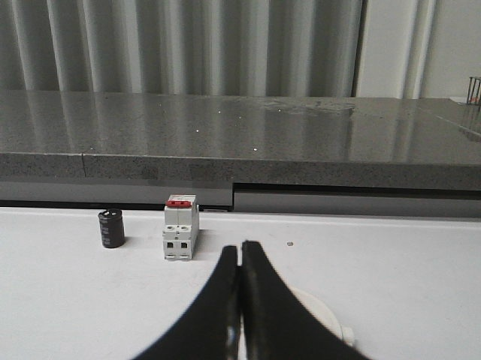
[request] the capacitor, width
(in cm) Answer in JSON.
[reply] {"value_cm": 2.7}
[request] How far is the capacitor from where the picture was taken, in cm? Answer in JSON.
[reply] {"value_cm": 48.3}
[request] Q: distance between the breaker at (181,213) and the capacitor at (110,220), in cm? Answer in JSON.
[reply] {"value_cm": 9.6}
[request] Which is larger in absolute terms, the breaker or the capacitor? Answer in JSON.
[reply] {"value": "breaker"}
